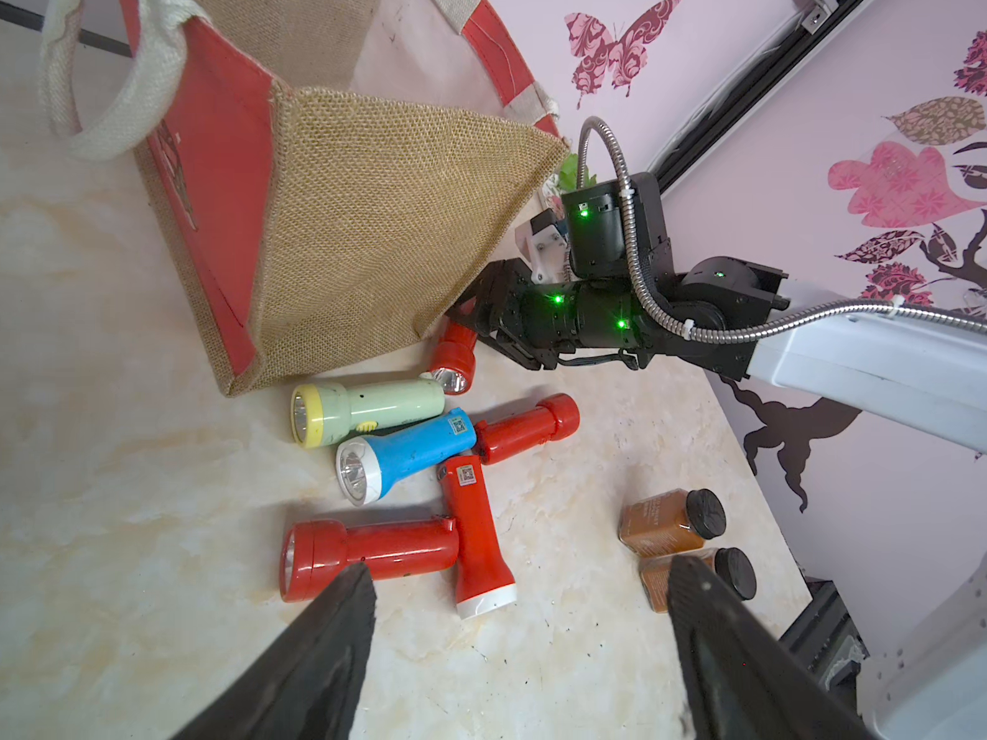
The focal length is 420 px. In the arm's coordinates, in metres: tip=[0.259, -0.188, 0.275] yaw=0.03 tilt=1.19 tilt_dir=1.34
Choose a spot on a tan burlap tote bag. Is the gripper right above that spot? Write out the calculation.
Tan burlap tote bag: at (355, 239)
Spot straight below the gripper: (301, 652)
Error right in the picture ≈ -0.052 m, ignoring height (the point only appears right of the landing spot because of the viewpoint)
Error up in the picture ≈ 0.182 m
Picture right, in the arm's axes = (cos(yaw), sin(yaw)) = (cos(0.03), sin(0.03)) = (1.000, 0.030)
Picture up, in the arm's axes = (-sin(yaw), cos(yaw)) = (-0.030, 1.000)
Move = error right · picture right + error up · picture up = -0.052 · (1.000, 0.030) + 0.182 · (-0.030, 1.000) = (-0.057, 0.180) m
New position = tip + move = (0.259, -0.188) + (-0.057, 0.180) = (0.202, -0.008) m
Length of the move = √((-0.057)² + 0.180²) = 0.189 m
Lined up (within 0.02 m)? 0.189 ≥ 0.02, so no
